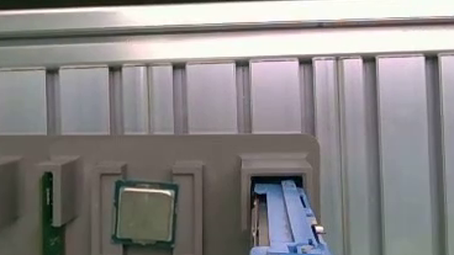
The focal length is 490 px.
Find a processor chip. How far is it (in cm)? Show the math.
Location: (144, 205)
Endpoints: (143, 244), (146, 183)
Size in pixels = sqrt((146 - 143)**2 + (244 - 183)**2) = 61 px
Actual size ~ 3.6 cm
Depth = focal length * actual size / size in pixels = 490 * 3.6 / 61 = 28.9 cm
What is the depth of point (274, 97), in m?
0.304
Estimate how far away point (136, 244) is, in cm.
29.0
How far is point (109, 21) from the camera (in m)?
0.303
